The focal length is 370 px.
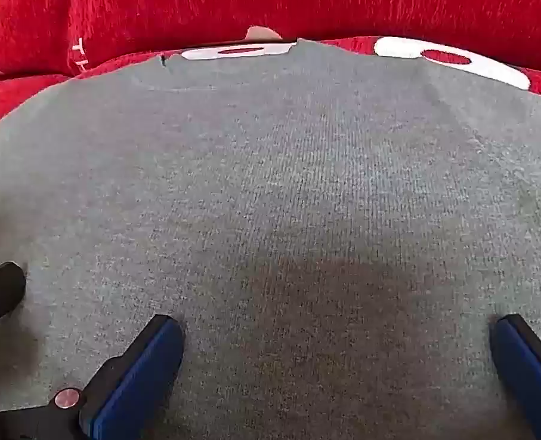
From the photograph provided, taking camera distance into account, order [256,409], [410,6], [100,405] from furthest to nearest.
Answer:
[410,6]
[256,409]
[100,405]

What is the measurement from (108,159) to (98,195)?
0.033 meters

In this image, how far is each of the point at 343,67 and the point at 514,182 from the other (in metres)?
0.155

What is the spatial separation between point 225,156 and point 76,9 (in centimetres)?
37.0

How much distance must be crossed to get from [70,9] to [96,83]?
0.184 m

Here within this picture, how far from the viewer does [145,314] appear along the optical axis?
0.395 ft

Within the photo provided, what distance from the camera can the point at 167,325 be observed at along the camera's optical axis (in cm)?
10.5

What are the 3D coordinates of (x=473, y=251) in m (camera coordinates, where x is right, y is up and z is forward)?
(0.072, -0.012, 0.117)

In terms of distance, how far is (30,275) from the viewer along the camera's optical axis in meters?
0.139

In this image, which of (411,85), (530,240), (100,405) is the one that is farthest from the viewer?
(411,85)

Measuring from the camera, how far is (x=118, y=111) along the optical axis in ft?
0.791

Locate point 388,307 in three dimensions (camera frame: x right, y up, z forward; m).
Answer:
(0.037, -0.028, 0.110)

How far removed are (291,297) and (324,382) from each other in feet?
0.101

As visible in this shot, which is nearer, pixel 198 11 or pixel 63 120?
pixel 63 120

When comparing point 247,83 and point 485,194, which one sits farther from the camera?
point 247,83

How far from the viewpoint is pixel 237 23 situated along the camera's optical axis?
0.340 m

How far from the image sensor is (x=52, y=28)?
0.382 metres

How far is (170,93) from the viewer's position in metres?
0.251

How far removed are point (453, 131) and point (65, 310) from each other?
0.664 ft

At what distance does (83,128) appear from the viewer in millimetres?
230

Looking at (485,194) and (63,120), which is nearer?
(485,194)

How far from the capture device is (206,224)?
5.80 inches

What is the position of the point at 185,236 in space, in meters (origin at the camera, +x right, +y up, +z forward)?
(-0.034, -0.006, 0.144)
